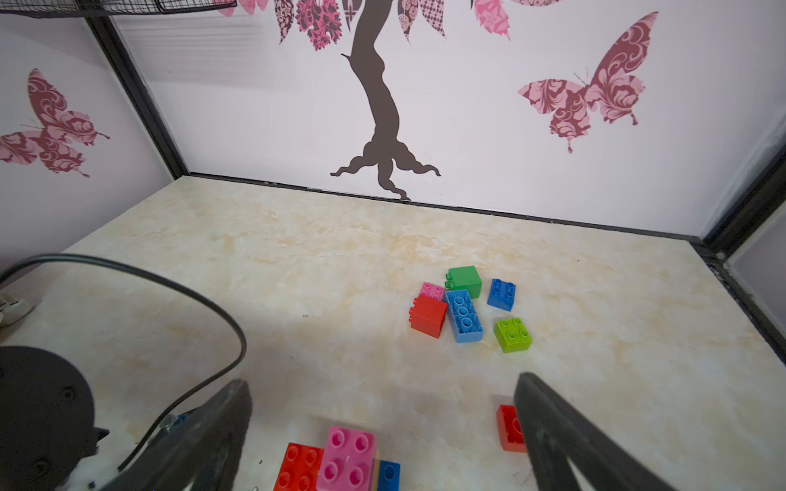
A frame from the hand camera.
Prompt: For the gripper to line up with the pink brick seen at 350,449, what vertical move in the gripper's frame is needed, in mm?
Response: Shift 121 mm down to line up.

Prompt: How far past the fingertips, in the pointing direction, is the small blue brick seen at 465,323, in mm?
Response: Looks like 212 mm.

Prompt: How far in front of the end effector tip, along its axis, is the pink brick seen at 350,449, in mm?
Response: Roughly 47 mm ahead of the tips.

Prompt: What's the sideways correction so the jaws line up with the small blue brick seen at 465,323, in mm?
Response: It comes to 105 mm to the right.

